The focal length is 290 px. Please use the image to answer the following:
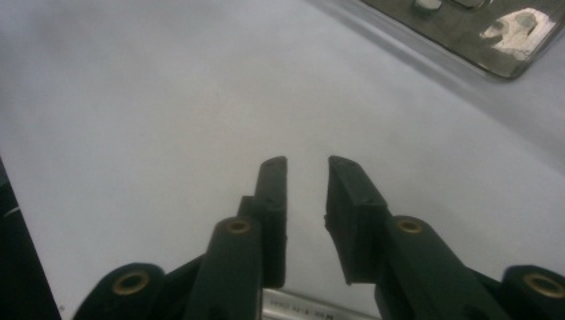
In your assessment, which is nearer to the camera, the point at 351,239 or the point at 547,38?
the point at 351,239

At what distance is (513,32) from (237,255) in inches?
7.52

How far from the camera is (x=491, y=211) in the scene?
14.1 cm

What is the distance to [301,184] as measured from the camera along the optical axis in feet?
0.529

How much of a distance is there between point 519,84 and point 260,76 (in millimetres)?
155

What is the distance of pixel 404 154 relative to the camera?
0.159 metres

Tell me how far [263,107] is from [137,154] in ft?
0.283

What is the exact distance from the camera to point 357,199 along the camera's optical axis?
75mm

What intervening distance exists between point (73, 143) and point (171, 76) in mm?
81

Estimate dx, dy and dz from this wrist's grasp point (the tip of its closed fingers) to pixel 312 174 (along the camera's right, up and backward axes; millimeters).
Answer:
(8, -1, -51)

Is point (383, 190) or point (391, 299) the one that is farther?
point (383, 190)

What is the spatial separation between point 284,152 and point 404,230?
109 millimetres

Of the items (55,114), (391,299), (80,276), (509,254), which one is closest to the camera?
(391,299)

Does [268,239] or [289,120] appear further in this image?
[289,120]

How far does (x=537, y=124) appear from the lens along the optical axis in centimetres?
15.5

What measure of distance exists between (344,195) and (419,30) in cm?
15.6

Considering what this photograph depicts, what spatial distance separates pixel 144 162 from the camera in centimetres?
18.3

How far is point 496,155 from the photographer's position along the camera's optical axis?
151 millimetres

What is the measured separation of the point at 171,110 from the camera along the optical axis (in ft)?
0.648

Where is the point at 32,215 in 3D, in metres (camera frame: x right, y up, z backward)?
(-0.156, -0.035, -0.180)

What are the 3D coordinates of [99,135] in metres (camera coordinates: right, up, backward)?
(-0.126, 0.017, -0.198)

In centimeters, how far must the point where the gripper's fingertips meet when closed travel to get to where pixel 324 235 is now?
5.0

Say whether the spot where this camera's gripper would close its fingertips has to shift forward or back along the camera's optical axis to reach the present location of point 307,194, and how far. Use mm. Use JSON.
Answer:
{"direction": "forward", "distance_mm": 46}

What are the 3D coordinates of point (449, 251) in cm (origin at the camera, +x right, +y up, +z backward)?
(3.5, -1.9, -6.1)

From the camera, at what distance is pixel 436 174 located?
0.152 meters

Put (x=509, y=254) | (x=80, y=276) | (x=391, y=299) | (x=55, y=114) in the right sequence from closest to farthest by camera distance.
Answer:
(x=391, y=299) < (x=509, y=254) < (x=80, y=276) < (x=55, y=114)

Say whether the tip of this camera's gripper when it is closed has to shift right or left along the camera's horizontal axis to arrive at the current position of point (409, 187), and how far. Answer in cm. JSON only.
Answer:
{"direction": "right", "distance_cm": 5.8}
